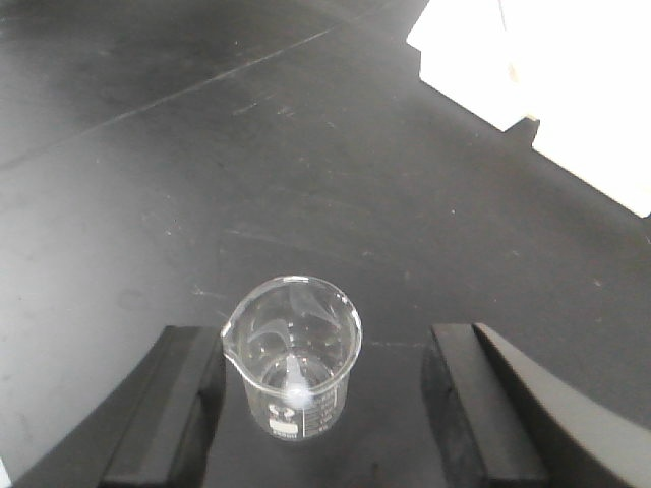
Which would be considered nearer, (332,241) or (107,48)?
(332,241)

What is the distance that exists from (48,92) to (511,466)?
64.1cm

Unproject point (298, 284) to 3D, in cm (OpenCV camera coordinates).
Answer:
(-1.5, 3.2, 29.0)

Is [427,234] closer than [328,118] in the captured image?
Yes

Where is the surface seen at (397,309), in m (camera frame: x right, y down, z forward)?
(0.060, 0.067, 0.419)

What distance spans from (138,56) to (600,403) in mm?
625

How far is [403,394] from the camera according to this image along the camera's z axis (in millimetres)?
372

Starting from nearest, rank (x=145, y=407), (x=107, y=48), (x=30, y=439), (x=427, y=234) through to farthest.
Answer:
(x=145, y=407) < (x=30, y=439) < (x=427, y=234) < (x=107, y=48)

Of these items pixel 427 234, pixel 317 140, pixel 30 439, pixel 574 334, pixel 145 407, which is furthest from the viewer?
pixel 317 140

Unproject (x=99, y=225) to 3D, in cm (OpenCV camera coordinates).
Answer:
(-20.9, -0.4, 46.7)

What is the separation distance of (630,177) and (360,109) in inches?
11.33

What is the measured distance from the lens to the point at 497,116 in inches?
21.20

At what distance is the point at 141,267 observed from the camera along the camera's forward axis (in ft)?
1.426

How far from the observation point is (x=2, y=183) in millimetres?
490

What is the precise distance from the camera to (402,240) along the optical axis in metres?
0.468

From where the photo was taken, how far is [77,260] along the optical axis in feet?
1.436

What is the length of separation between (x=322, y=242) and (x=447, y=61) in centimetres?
25.4

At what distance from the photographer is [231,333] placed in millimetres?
272

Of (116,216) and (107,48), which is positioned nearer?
(116,216)

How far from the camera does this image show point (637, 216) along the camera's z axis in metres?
0.496

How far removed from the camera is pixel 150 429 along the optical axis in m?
0.080

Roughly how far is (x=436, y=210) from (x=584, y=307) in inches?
6.01

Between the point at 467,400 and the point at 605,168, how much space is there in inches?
16.49
